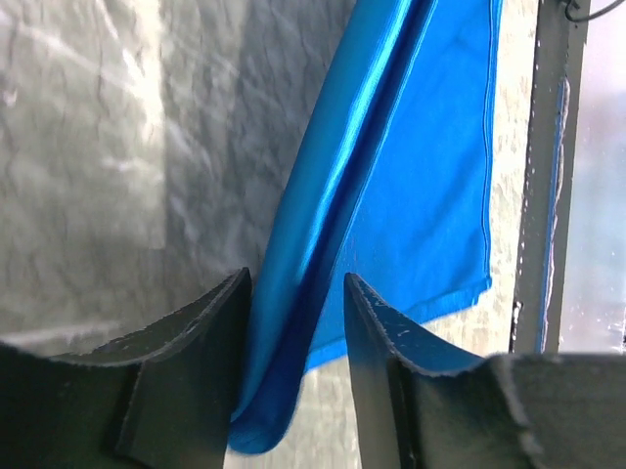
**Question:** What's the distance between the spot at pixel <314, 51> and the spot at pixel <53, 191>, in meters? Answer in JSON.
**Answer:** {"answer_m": 0.122}

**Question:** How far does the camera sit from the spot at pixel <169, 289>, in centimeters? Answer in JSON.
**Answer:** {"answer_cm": 13.8}

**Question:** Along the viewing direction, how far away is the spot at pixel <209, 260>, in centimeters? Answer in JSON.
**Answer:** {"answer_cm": 14.8}

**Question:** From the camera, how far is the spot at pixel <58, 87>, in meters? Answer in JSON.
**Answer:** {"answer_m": 0.112}

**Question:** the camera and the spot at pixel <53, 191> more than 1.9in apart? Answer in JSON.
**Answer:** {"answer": true}

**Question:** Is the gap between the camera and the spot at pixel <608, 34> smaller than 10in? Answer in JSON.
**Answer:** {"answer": false}

